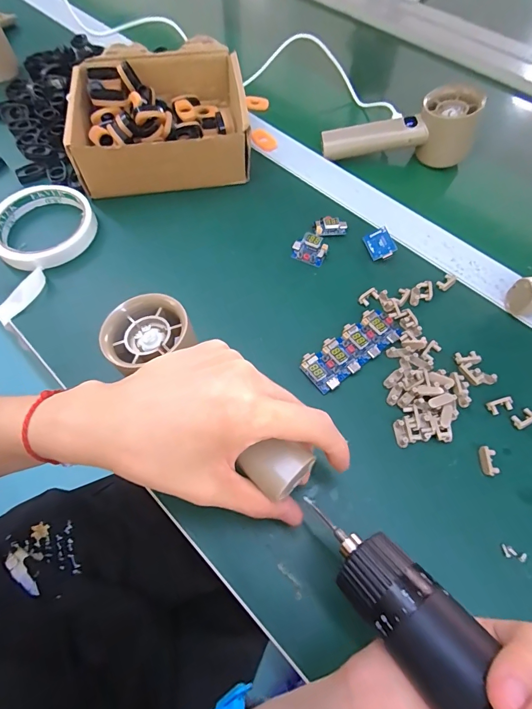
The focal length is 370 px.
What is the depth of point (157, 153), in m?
0.361
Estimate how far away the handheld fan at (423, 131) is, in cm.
40.4
